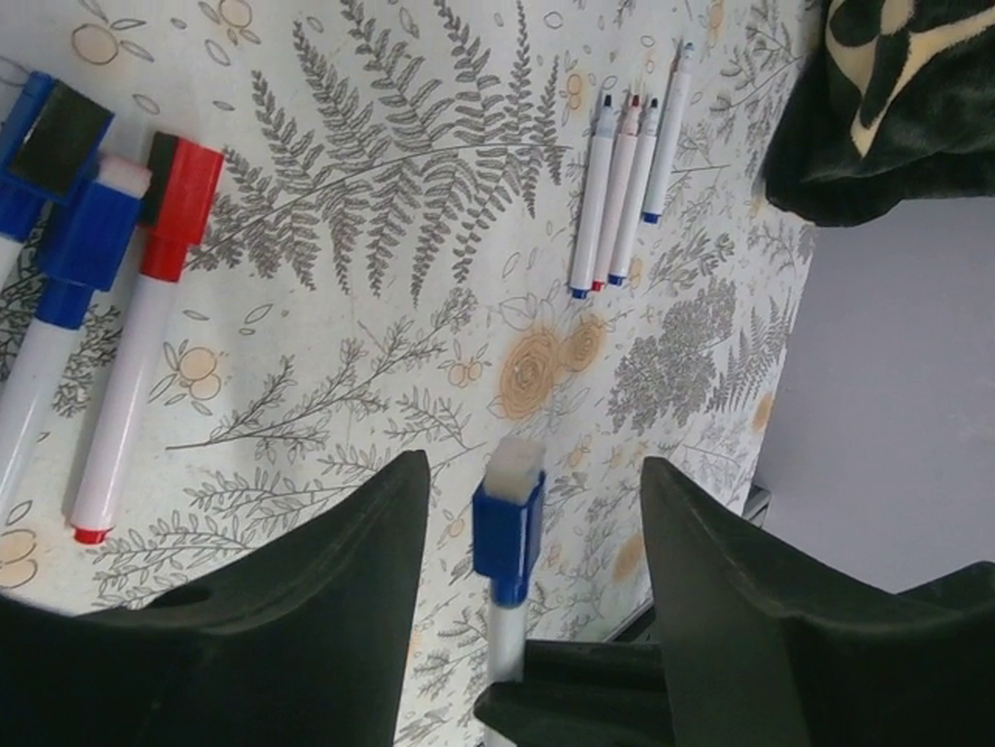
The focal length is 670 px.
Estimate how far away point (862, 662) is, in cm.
4.7
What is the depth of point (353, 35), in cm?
18.9
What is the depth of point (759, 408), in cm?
60.0
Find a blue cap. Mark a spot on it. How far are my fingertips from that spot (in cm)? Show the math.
Where the fingertips would meet: at (537, 465), depth ~ 14.9 cm
Blue cap: at (504, 520), depth ~ 13.3 cm
Forward = object depth - fingertip depth = 13.3 - 14.9 = -1.6 cm
Right of the fingertips ~ -0.6 cm
Down from the fingertips ~ 0.9 cm
Total distance = sqrt(forward**2 + right**2 + down**2) = sqrt((-1.6)**2 + (-0.6)**2 + 0.9**2) = 1.9 cm
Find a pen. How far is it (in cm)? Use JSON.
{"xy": [38, 162], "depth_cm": 13.3}
